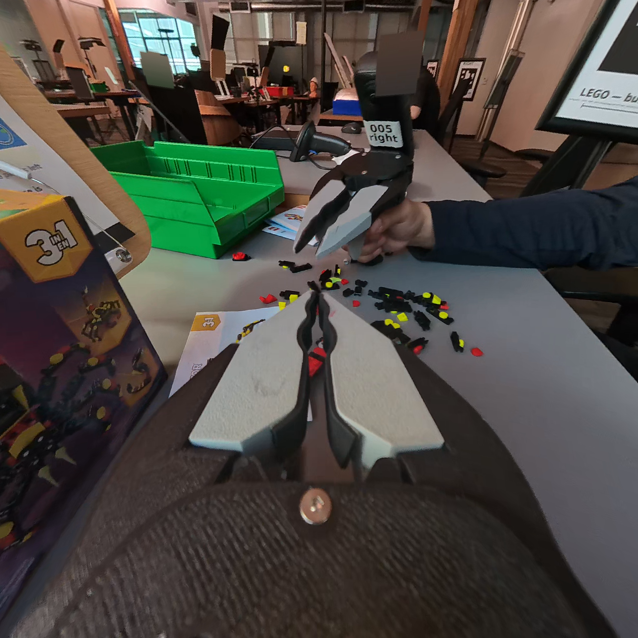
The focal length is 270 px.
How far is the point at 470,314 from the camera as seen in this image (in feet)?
0.94

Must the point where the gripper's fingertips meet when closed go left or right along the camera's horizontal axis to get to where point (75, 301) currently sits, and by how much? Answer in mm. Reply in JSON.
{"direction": "left", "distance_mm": 121}

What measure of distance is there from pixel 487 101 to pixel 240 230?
2.52m

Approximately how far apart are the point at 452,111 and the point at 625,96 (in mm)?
2553

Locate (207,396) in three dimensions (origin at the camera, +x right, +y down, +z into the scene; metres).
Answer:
(-0.031, 0.022, 0.076)

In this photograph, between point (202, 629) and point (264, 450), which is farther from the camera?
point (264, 450)

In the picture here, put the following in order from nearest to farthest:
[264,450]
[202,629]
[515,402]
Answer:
[202,629], [264,450], [515,402]

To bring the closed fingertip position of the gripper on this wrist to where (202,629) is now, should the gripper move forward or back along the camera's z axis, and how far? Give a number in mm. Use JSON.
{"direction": "back", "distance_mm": 115}

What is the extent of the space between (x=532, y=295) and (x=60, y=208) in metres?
0.42

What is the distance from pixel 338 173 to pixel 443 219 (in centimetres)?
14.5

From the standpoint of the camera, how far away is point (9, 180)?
0.608 ft

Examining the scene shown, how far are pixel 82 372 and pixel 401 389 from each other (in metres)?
0.16

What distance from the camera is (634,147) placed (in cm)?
310.7

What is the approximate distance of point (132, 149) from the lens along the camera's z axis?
1.608 feet

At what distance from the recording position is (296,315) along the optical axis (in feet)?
0.36

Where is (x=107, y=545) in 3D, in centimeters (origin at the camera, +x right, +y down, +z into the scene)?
(-3.8, 4.1, 4.8)

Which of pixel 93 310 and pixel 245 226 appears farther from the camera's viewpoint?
pixel 245 226

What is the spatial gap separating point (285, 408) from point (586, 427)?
239 mm

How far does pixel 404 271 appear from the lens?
1.159ft

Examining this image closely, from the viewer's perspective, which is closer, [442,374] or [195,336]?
[442,374]

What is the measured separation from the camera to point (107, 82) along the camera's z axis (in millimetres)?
4712

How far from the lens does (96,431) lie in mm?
153

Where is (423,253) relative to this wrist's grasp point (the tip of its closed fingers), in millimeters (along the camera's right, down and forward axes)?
(144, -75, 217)

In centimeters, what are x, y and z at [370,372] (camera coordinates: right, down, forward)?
(1.6, 1.7, 8.4)

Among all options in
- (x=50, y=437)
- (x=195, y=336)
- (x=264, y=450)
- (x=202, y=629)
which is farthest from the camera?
(x=195, y=336)

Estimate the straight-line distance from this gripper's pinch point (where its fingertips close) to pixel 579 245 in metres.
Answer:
0.36

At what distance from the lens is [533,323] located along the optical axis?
27.9 centimetres
